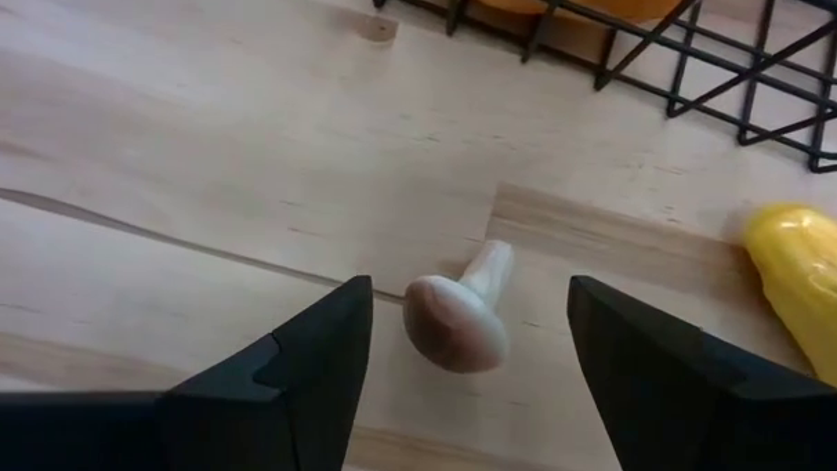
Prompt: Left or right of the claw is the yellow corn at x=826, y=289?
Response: Right

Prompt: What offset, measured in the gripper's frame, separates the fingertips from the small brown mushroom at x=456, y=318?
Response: 0.6 centimeters to the left / 0.2 centimeters down / 0.4 centimeters back

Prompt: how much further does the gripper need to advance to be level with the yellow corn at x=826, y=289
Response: 0.8 centimeters

